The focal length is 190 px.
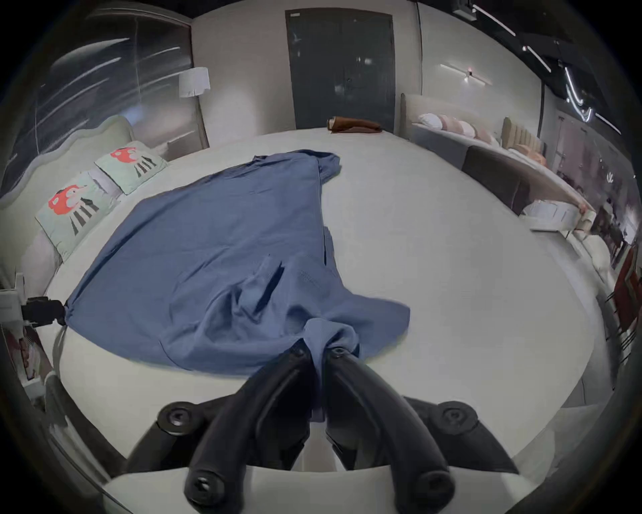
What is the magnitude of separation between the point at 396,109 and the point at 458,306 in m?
3.149

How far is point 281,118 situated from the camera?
2178mm

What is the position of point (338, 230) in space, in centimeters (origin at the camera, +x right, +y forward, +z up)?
(2.2, 23.9, 3.5)

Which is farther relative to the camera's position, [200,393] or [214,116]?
[214,116]

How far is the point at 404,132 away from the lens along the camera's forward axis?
87.72 inches

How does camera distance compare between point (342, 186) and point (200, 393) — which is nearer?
point (200, 393)

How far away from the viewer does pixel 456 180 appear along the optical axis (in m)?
0.383

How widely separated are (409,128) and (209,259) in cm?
298.2

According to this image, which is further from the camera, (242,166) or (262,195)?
(242,166)

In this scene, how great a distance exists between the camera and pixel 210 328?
0.410 feet

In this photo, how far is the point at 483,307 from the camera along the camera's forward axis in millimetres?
146

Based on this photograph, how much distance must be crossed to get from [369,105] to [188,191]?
285.6cm

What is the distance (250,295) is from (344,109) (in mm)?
2959

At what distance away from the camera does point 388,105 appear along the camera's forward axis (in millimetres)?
2089

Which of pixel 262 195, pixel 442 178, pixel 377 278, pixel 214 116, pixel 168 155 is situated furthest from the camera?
pixel 214 116

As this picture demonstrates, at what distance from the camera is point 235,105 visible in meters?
1.921

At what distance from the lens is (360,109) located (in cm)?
216.0

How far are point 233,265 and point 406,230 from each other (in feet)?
0.712

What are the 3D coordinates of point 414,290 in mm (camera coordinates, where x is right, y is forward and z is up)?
(91, 169, -32)

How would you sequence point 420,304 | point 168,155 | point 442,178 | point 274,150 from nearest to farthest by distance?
point 420,304 → point 442,178 → point 274,150 → point 168,155

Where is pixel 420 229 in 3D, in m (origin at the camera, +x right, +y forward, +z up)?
(0.137, 0.237, 0.039)

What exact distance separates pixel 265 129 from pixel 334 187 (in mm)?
2695

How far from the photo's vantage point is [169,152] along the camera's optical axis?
1467 mm
